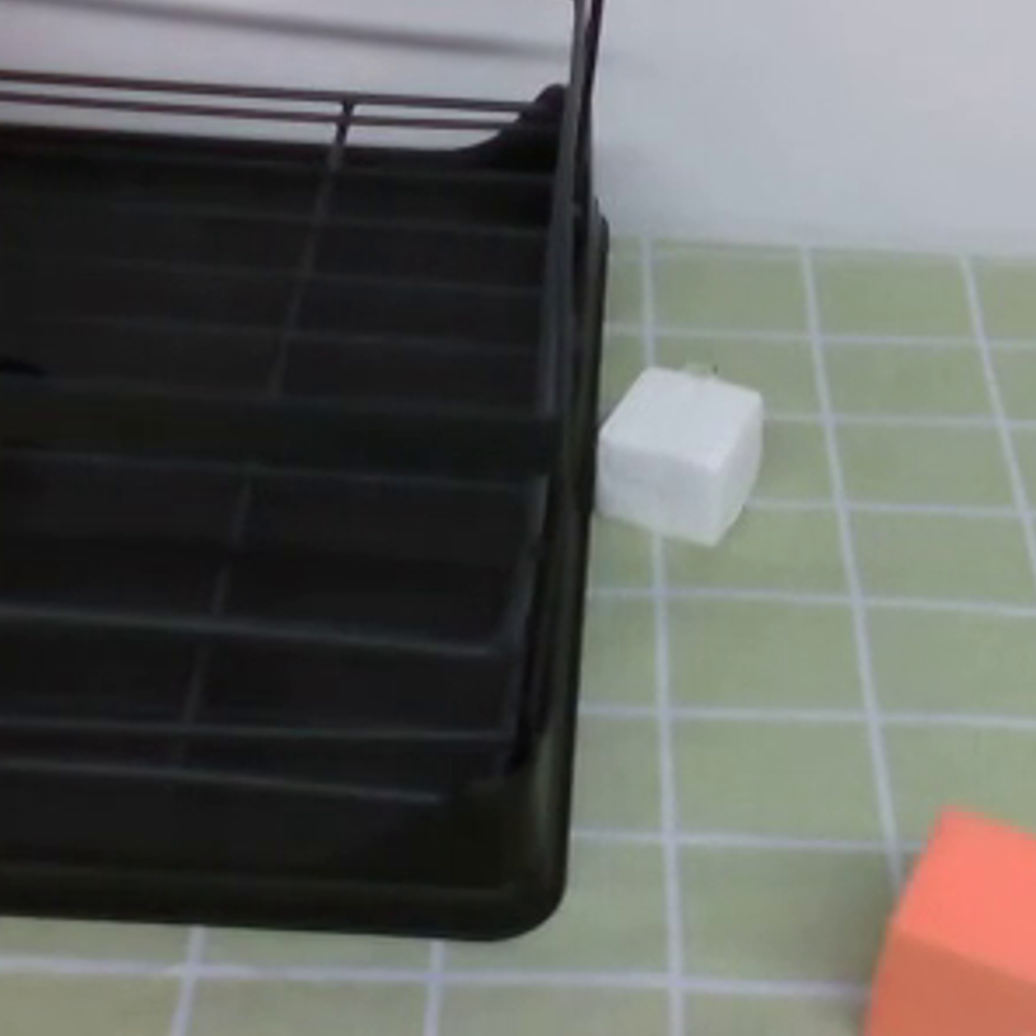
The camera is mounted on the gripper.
Question: Hey, how wide's the small white cube at (680, 453)?
1. 7.3 centimeters
2. 11.8 centimeters
3. 4.5 centimeters
Answer: 3

Question: Would you say the small white cube at (680, 453) or the orange cube at (988, 946) is farther from the camera?
1. the orange cube
2. the small white cube
Answer: 2

Question: How far is the rack from where the picture was taken?
1. 55.1 centimeters
2. 102.2 centimeters
Answer: 1

